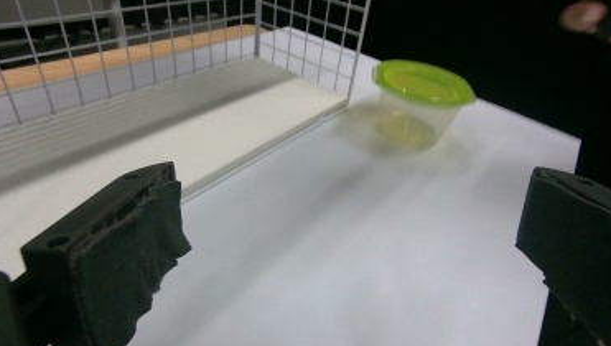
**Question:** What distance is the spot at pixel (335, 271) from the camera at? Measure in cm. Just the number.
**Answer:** 24.6

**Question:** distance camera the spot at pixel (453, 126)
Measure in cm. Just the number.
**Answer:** 43.6

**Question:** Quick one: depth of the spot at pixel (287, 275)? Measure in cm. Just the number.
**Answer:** 23.9

